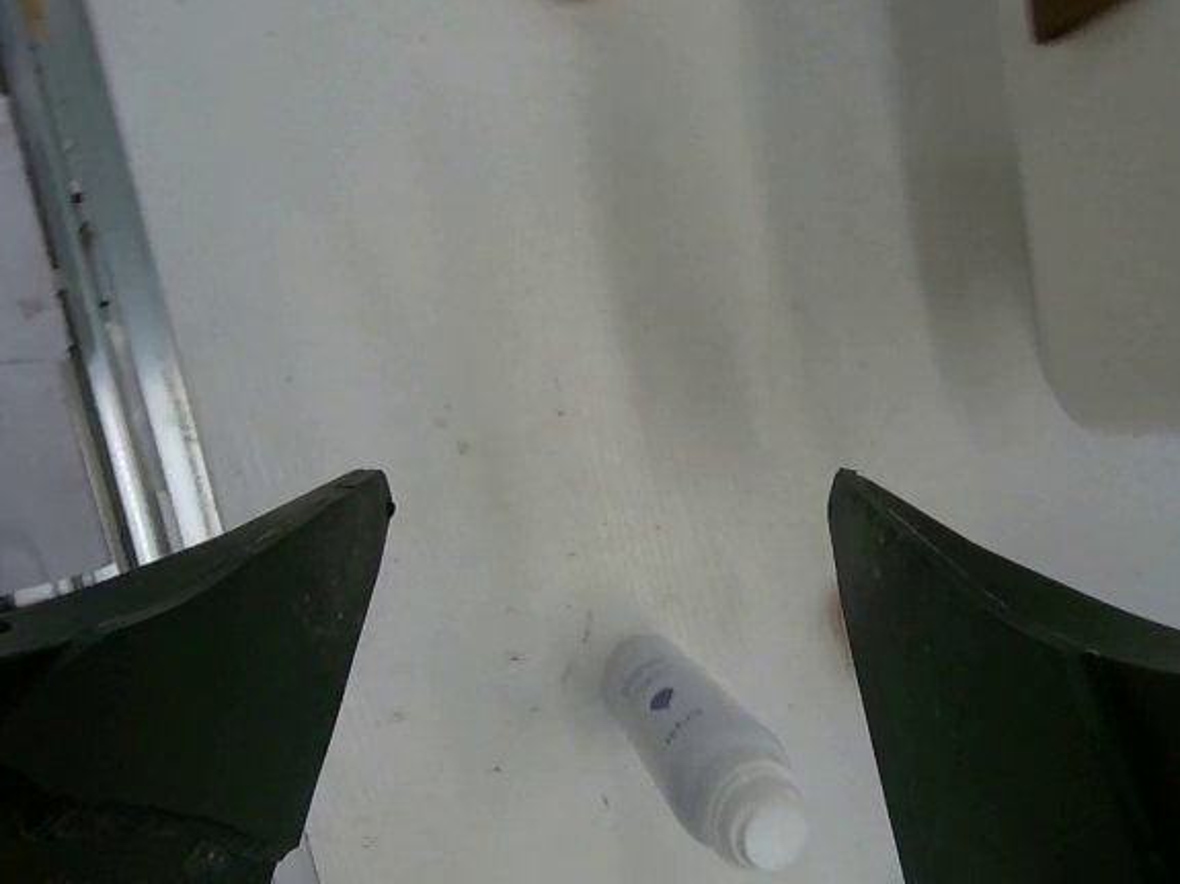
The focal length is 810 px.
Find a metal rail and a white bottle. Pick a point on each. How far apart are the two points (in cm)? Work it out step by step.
Metal rail: pixel (87, 308), depth ≈ 33.4 cm
White bottle: pixel (700, 751), depth ≈ 26.3 cm
Gap in the image plane ≈ 29.6 cm
Depth gap = 33.4 - 26.3 = 7.1 cm
Total distance = sqrt(gap in the image plane^2 + depth gap^2) = sqrt(29.6^2 + 7.1^2) = 30.4 cm
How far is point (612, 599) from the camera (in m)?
0.382
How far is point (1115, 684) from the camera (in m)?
0.063
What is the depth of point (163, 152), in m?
0.344
